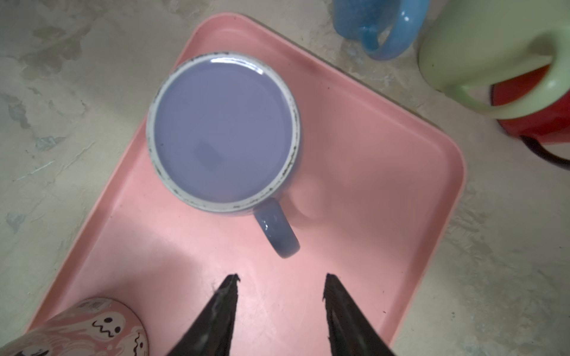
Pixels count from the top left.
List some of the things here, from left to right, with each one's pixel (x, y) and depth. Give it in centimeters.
pink ghost-patterned mug: [93, 326]; 14.5 cm
blue-grey mug: [223, 130]; 9.9 cm
blue mug: [362, 20]; 15.8 cm
pink tray: [376, 187]; 18.3 cm

